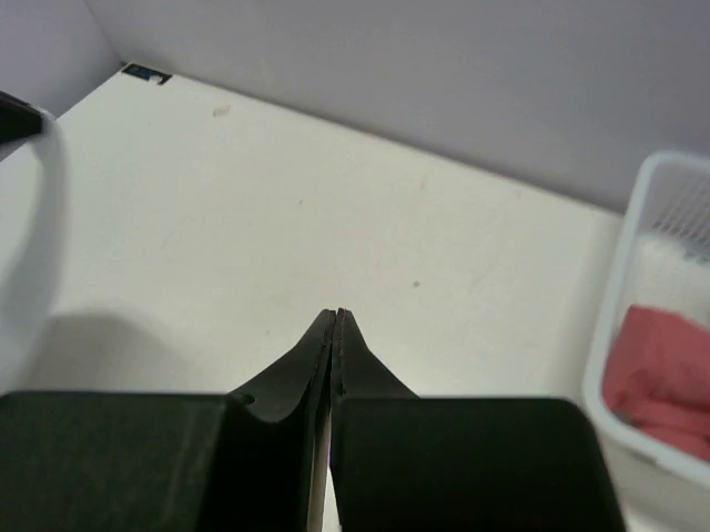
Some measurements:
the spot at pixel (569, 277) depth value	52.4 centimetres
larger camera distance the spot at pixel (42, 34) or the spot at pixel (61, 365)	The spot at pixel (42, 34)
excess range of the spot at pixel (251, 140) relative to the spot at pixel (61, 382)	20.4 centimetres
